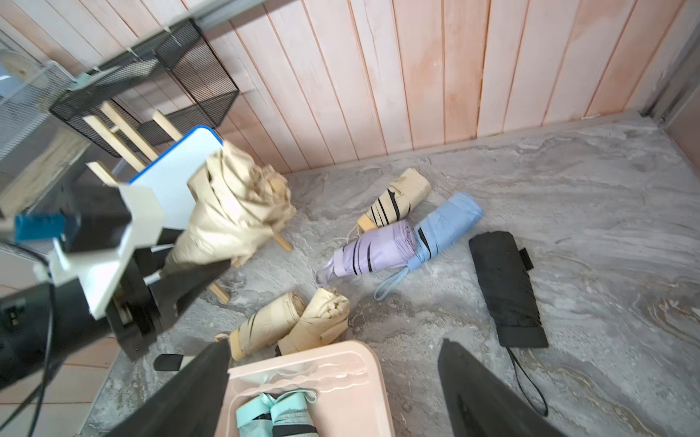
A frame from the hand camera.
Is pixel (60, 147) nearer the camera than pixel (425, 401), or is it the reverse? Pixel (425, 401)
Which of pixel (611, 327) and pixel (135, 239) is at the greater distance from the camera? Pixel (611, 327)
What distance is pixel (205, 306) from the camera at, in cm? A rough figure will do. 58 cm
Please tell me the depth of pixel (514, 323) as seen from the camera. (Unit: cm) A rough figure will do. 33 cm
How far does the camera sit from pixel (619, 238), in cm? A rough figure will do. 36 cm
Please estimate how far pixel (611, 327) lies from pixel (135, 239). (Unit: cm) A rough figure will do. 53 cm
